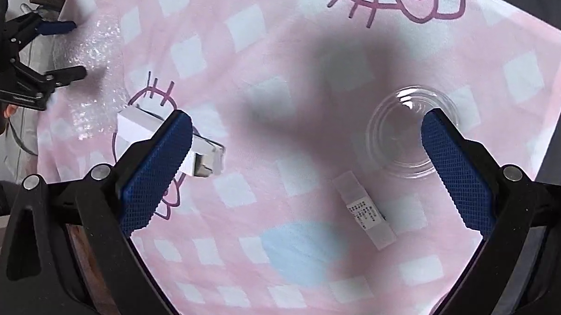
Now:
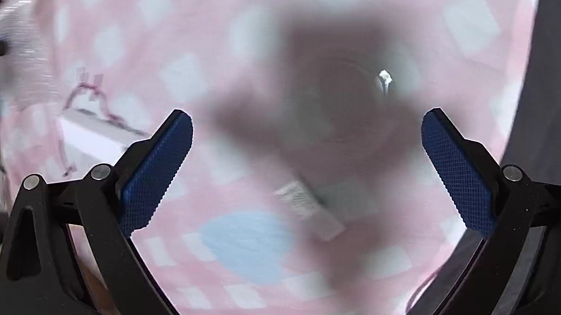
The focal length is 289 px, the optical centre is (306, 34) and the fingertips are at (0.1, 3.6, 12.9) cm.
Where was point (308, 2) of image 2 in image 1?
[396, 45]
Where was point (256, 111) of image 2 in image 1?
[338, 135]
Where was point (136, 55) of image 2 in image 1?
[220, 71]
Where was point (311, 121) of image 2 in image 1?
[385, 147]
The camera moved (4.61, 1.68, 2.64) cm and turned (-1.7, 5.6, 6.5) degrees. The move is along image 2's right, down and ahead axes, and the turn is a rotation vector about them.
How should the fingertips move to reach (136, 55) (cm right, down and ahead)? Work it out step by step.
Match in image 1: (220, 71)
Lens distortion: too large to triangulate
Estimated depth ~ 21.0 cm
Right of the camera ~ -14.2 cm
Down from the camera ~ 1.7 cm
Offset = (right, down, depth) - fingertips = (-14.2, 1.7, 21.0) - (0.1, 3.6, 12.9) = (-14.3, -1.9, 8.1) cm
Between the fingers? no
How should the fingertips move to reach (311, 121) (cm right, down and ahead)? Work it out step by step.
Match in image 1: (385, 147)
Lens distortion: too large to triangulate
Estimated depth ~ 18.1 cm
Right of the camera ~ 0.3 cm
Down from the camera ~ 5.6 cm
Offset = (right, down, depth) - fingertips = (0.3, 5.6, 18.1) - (0.1, 3.6, 12.9) = (0.2, 2.0, 5.2) cm
Between the fingers? no
